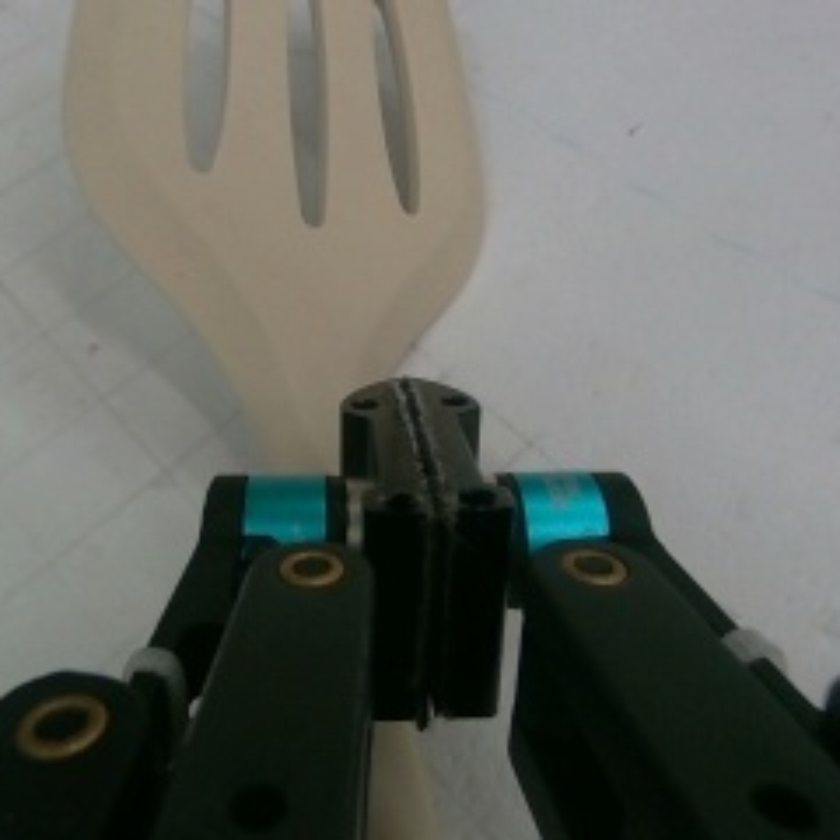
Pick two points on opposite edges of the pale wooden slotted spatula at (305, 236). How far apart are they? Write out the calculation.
Actual size ≈ 6.8 cm
Opposite edges: (117, 236), (481, 236)
Size in pixels = 481 − 117 = 364 px
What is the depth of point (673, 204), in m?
0.150
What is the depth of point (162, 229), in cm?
12.3
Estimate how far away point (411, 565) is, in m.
0.072
